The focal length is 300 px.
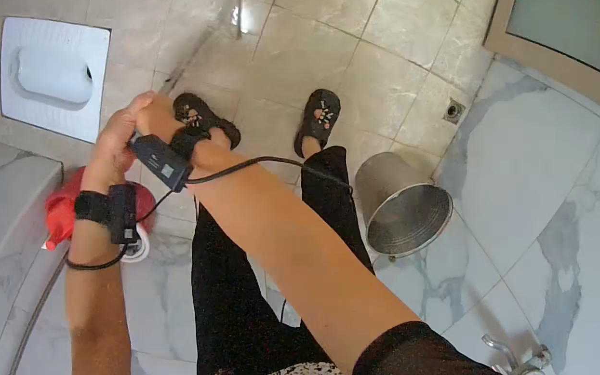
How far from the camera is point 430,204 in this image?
3.284ft

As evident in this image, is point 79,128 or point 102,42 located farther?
point 79,128

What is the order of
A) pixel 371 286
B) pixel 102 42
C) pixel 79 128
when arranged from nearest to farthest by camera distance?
pixel 371 286
pixel 102 42
pixel 79 128

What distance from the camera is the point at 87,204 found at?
29.1 centimetres

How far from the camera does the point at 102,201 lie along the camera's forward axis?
295 millimetres

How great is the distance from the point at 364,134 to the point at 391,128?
0.109 meters

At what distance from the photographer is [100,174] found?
30.3 cm

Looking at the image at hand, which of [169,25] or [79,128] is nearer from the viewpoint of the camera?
[169,25]

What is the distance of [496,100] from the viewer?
89.0cm

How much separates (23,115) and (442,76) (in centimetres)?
165.6

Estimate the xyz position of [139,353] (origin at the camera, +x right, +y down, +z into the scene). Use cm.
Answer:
(-50.4, 53.9, 73.8)

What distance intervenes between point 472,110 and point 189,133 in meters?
1.080

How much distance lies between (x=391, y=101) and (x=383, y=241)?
507 millimetres

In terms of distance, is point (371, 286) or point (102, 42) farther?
point (102, 42)

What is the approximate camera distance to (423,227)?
1035 mm

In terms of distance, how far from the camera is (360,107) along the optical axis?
980 mm

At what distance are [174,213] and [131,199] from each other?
915mm

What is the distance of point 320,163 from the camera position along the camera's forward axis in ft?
2.570

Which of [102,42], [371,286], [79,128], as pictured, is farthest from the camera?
[79,128]

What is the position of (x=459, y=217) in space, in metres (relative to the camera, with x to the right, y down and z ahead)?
(0.590, 0.119, 0.987)

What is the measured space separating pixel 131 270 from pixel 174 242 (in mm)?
232

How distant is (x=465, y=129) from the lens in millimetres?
1039

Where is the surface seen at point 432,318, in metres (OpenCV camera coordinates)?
(0.511, 0.514, 0.986)
